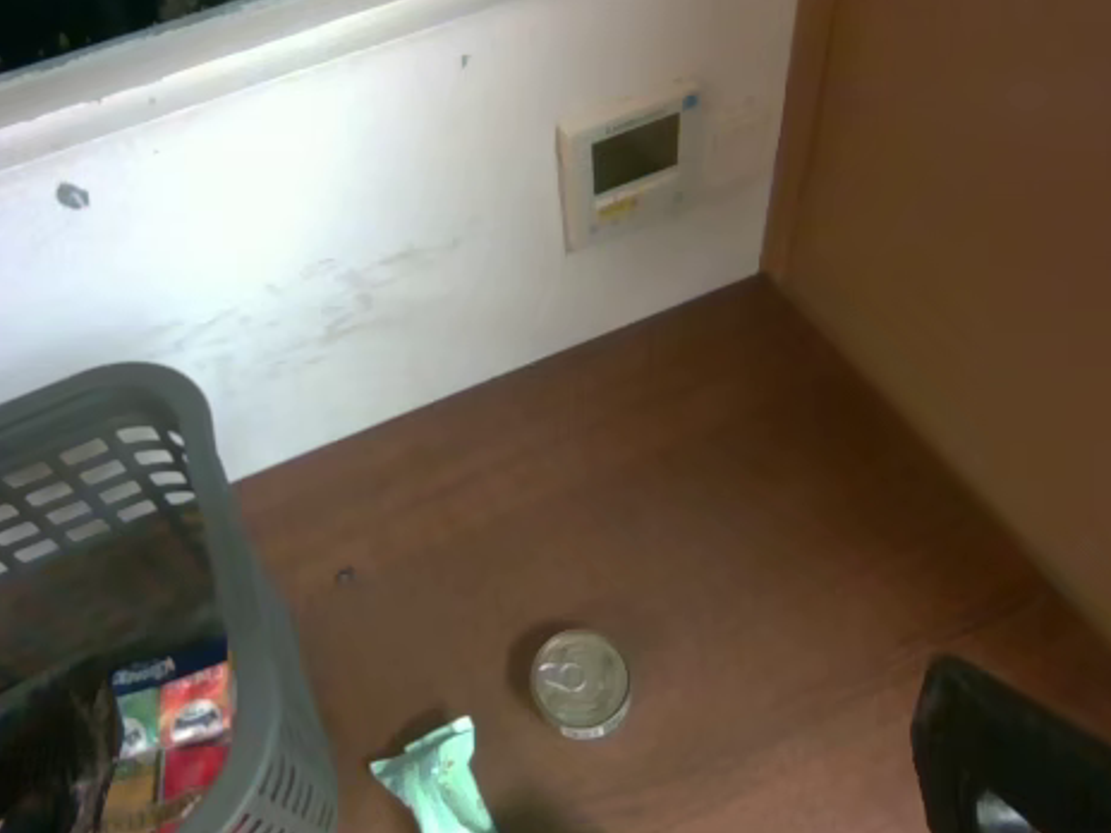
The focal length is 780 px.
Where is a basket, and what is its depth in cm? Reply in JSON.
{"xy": [32, 546], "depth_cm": 53.5}
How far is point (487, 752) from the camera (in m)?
0.585
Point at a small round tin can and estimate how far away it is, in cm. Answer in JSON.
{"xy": [580, 678], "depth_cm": 58.2}
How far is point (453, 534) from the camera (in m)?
0.700
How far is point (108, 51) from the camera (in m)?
0.464
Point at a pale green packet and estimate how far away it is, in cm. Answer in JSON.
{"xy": [429, 779], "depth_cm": 53.4}
